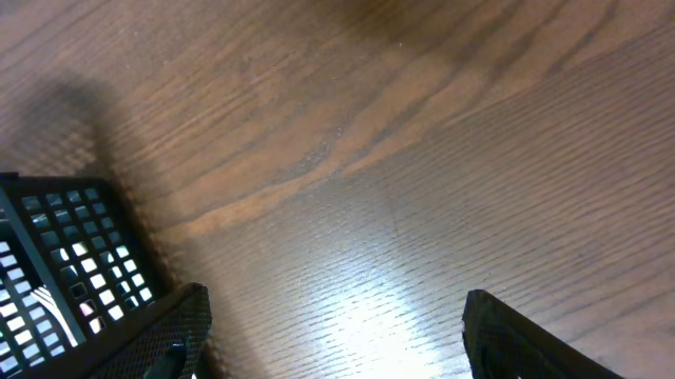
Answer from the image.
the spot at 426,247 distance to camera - 23 centimetres
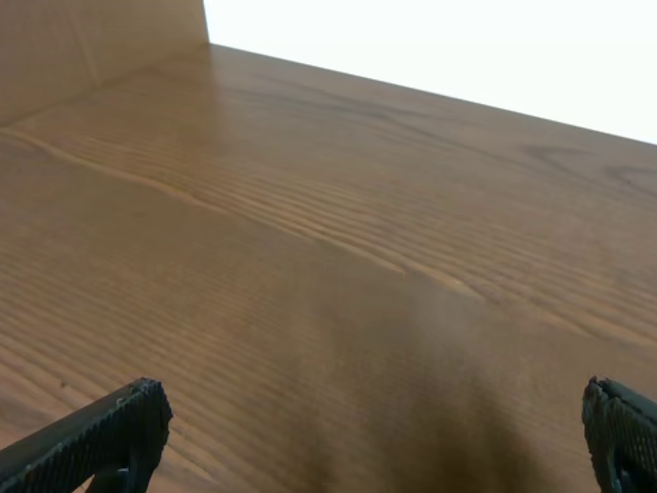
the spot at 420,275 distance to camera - 33 centimetres
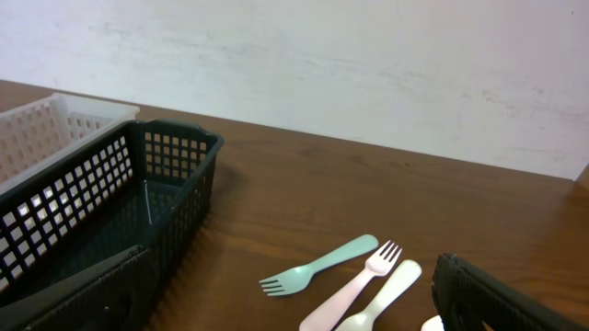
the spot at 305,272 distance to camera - 31 centimetres
